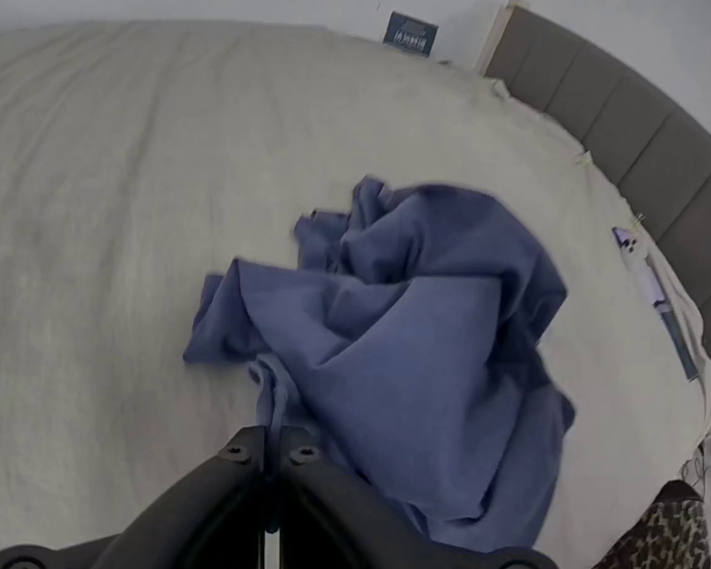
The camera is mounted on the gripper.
Input: Is it the spot at (282,71) or the spot at (310,159) that's closer to the camera? Return JSON.
Output: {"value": "spot at (310,159)"}
Input: What is the depth value of the spot at (135,56), in m? Return JSON.
Output: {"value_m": 0.413}
Input: How far does the camera sit from the spot at (467,54), in m? Return JSON.
Output: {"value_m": 1.064}
Input: How far into the scene is the spot at (443,22), counting from the camera, in m? Return JSON.
Output: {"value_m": 0.951}
Input: Is the spot at (264,125) further back in the scene than the spot at (326,0)? Return JSON.
Output: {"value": false}
